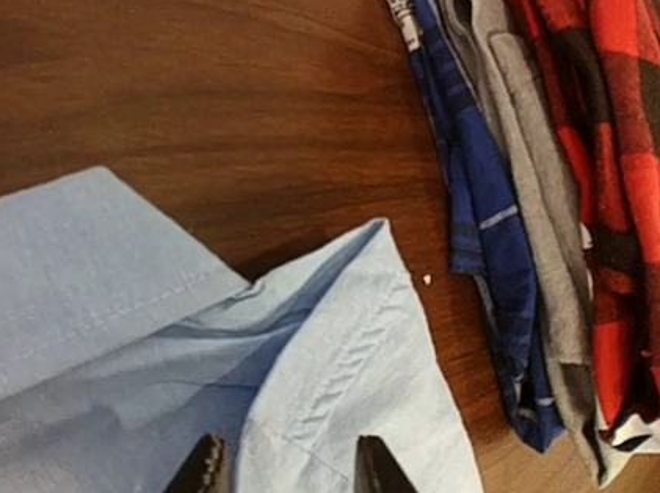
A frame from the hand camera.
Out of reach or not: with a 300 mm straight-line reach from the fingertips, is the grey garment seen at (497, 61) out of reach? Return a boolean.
false
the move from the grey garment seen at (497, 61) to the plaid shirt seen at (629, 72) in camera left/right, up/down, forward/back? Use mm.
37 right, 9 down, 38 back
